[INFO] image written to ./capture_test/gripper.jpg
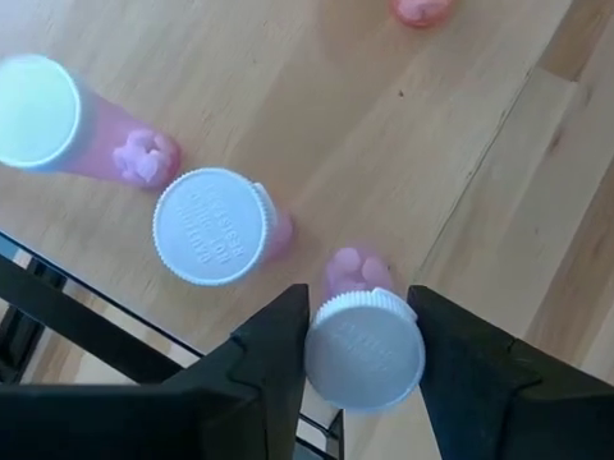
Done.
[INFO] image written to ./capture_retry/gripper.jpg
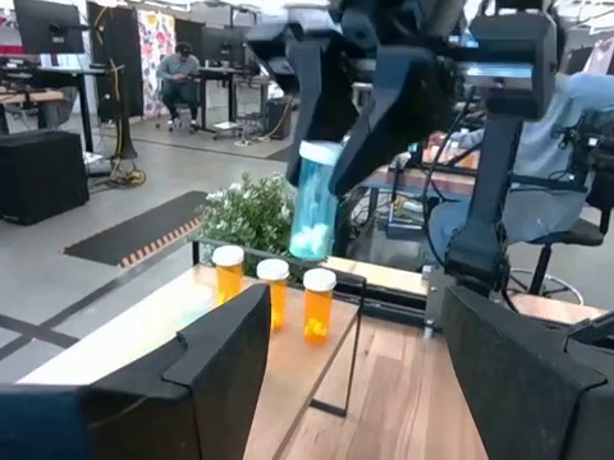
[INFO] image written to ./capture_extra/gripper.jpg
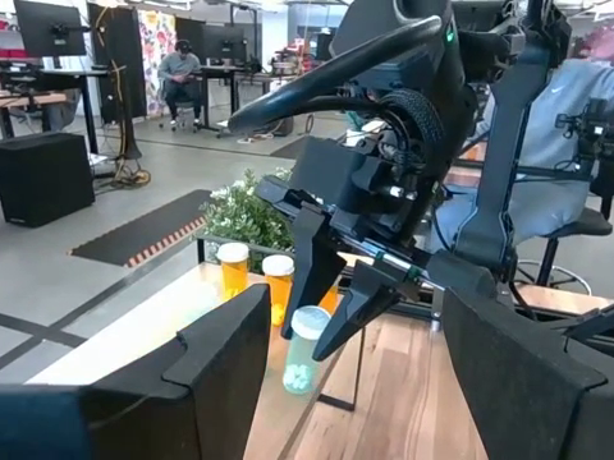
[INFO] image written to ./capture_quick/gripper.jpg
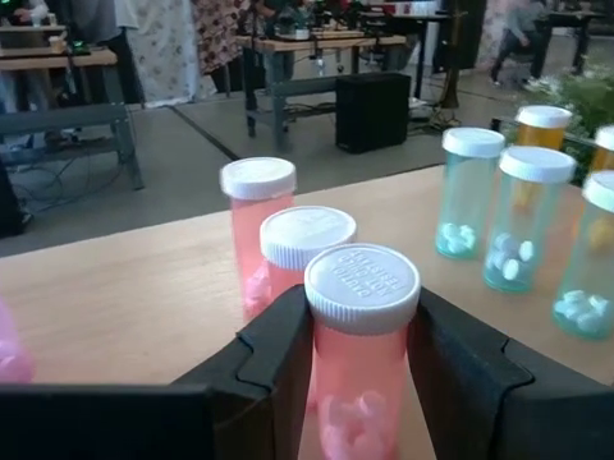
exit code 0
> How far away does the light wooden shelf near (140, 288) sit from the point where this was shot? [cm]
19.6 cm
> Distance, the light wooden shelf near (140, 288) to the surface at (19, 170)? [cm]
332.6 cm
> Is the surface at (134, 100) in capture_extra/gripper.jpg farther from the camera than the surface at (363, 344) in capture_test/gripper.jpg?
yes
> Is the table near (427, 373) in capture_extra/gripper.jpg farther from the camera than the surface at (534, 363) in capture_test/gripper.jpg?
yes
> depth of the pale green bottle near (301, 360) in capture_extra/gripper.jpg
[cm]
28.1 cm
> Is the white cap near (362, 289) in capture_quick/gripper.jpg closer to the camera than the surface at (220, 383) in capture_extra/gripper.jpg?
no
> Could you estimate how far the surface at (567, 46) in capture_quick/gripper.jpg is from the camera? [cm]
506.2 cm
